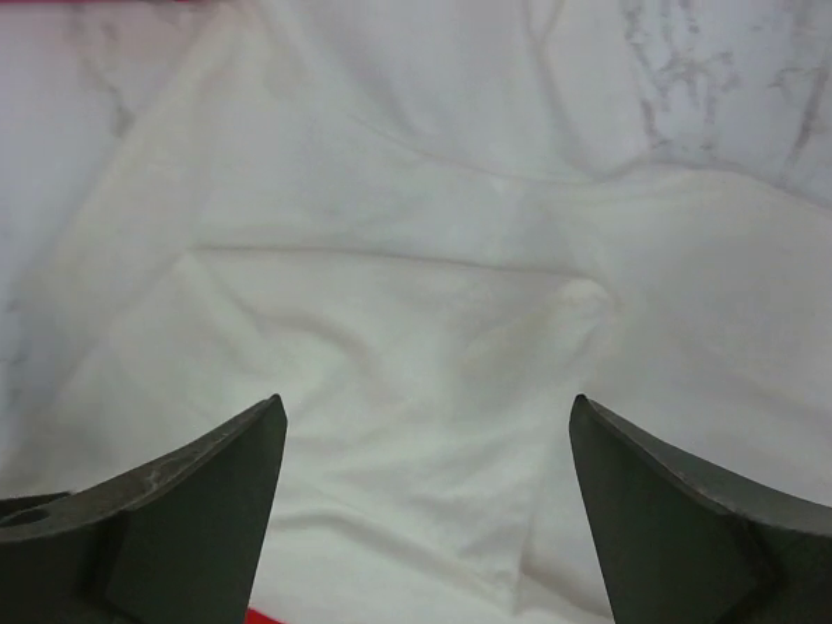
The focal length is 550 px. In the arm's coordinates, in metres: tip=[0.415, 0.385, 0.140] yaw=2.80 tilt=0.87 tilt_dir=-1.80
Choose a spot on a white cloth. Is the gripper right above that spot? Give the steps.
White cloth: pixel (355, 220)
Spot straight below the gripper: (461, 378)
Error right in the picture ≈ -0.052 m
Error up in the picture ≈ 0.080 m
Picture right, in the arm's axes = (cos(yaw), sin(yaw)) = (cos(2.80), sin(2.80)) = (-0.942, 0.335)
Picture up, in the arm's axes = (-sin(yaw), cos(yaw)) = (-0.335, -0.942)
Move = error right × picture right + error up × picture up = -0.052 × (-0.942, 0.335) + 0.080 × (-0.335, -0.942) = (0.022, -0.093) m
Target = tip + move = (0.415, 0.385) + (0.022, -0.093) = (0.437, 0.292) m
Distance to move = √(0.022² + (-0.093)²) = 0.096 m
Lined up (within 0.02 m)? 0.096 ≥ 0.02, so no
